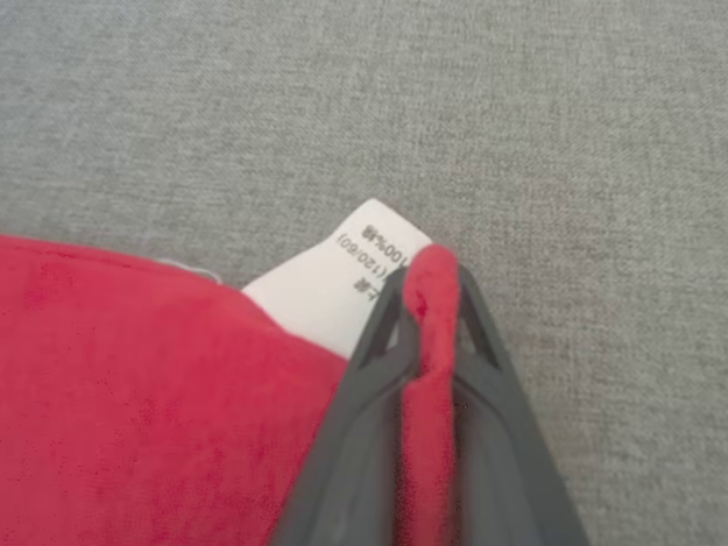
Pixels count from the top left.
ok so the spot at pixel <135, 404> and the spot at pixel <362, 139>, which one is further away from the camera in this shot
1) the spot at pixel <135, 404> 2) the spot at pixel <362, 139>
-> 2
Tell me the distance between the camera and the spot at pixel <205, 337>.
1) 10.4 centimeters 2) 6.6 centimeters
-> 1
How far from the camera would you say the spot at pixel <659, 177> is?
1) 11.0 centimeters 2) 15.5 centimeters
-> 1
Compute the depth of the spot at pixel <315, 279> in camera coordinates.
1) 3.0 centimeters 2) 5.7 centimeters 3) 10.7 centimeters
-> 3
